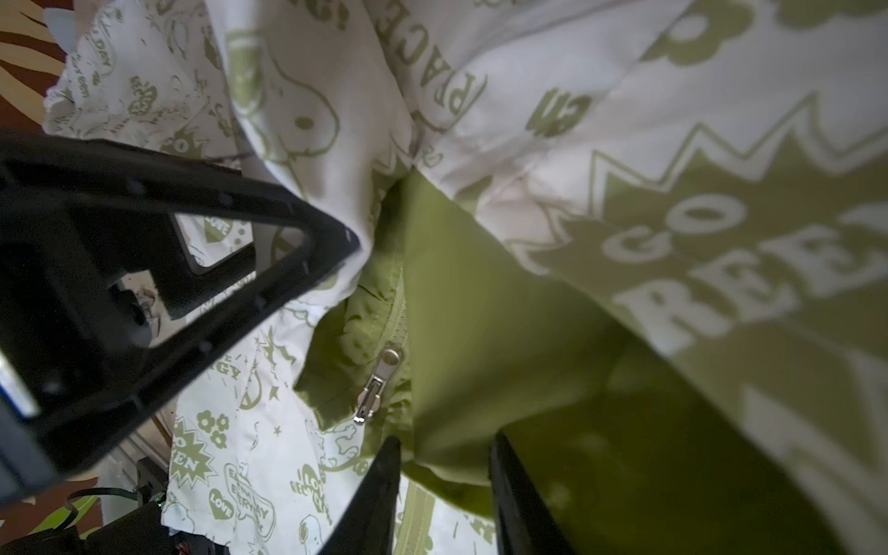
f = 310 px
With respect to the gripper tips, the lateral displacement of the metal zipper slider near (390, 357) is 2.5 centimeters left.
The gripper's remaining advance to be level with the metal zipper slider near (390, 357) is 5.2 centimeters.
